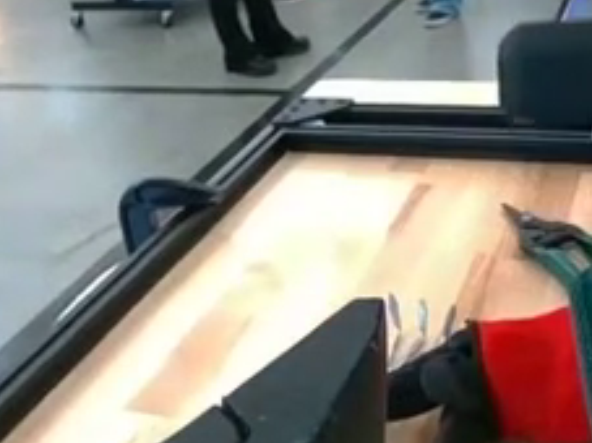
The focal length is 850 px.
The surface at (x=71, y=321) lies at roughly 574 millimeters from the camera.
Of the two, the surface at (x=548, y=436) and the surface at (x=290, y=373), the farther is the surface at (x=548, y=436).
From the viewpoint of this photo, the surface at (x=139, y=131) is 3252 millimeters away.
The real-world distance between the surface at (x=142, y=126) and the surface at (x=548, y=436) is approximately 3007 millimeters.
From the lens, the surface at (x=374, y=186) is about 703 millimeters away.
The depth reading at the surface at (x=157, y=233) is 654 millimeters.
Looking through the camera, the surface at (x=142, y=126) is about 3300 millimeters away.
